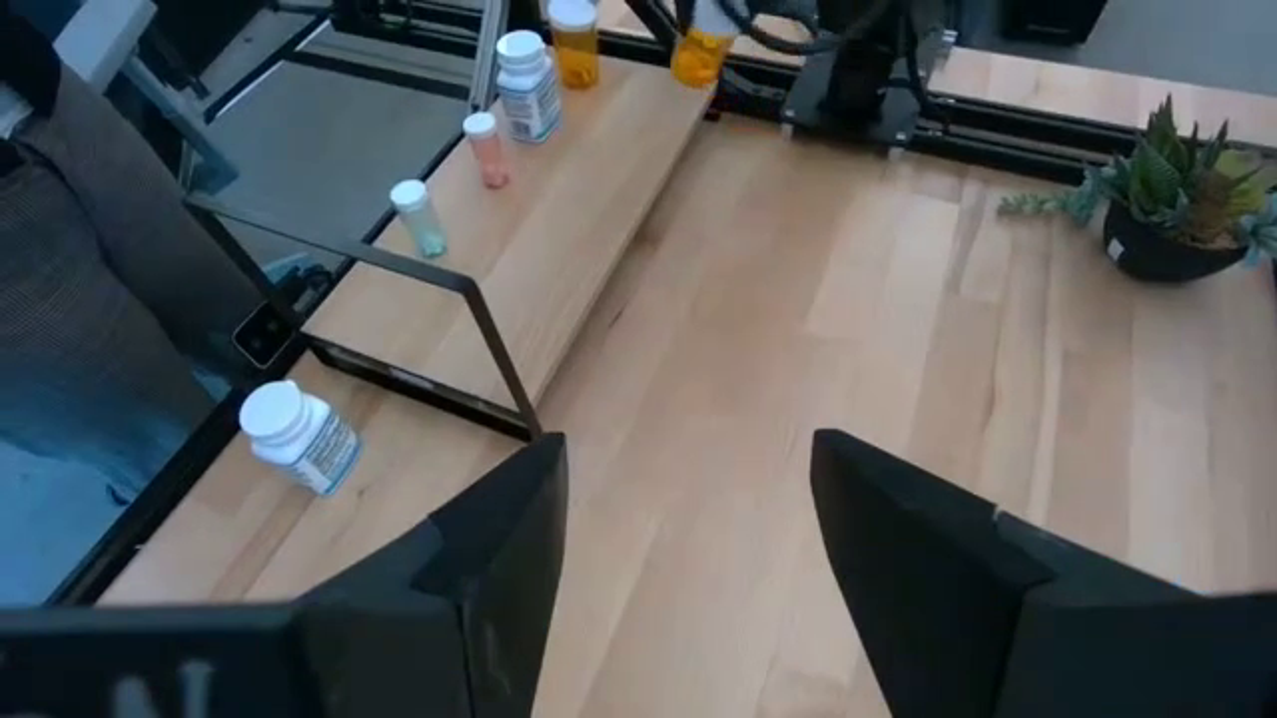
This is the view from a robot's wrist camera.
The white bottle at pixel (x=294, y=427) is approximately 4.9cm in width.
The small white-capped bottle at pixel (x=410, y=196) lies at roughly 47.5cm from the camera.
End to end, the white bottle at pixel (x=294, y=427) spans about 8.8cm.
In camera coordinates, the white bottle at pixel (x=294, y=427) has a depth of 40.6cm.
